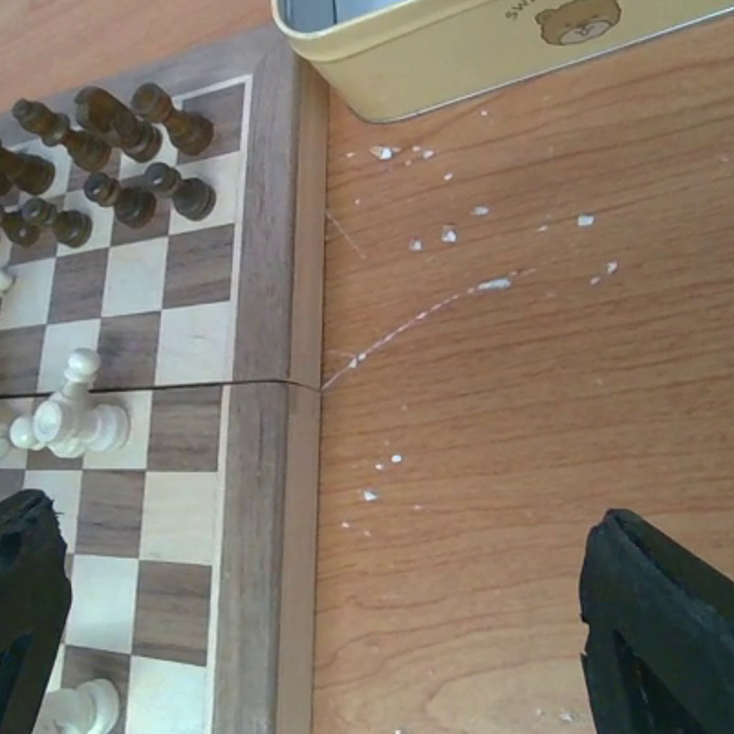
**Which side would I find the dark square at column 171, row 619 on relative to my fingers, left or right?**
left

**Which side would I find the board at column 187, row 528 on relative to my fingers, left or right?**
left

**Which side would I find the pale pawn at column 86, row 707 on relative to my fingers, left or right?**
left

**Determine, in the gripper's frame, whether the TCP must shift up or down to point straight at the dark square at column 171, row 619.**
down

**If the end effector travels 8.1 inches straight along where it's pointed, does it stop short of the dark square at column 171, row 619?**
no

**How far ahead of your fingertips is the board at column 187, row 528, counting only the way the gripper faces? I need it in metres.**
0.10 metres

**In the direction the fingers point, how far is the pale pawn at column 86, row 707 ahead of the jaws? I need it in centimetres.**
6 centimetres

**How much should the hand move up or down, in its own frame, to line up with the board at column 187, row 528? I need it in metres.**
down: 0.11 metres

